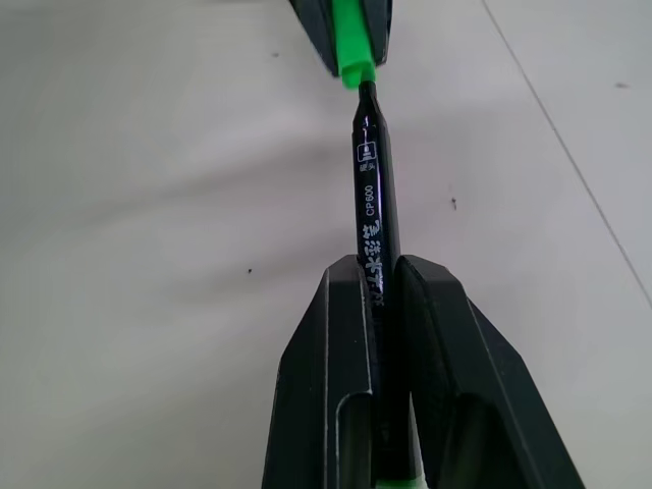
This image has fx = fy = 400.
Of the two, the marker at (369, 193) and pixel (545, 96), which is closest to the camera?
The marker at (369, 193)
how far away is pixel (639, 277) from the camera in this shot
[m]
About 0.215 m
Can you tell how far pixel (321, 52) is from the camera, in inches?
About 4.5 in
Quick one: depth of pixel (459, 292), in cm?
About 7.1 cm
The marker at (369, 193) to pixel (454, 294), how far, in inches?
About 1.5 in
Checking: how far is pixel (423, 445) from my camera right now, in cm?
About 7.0 cm
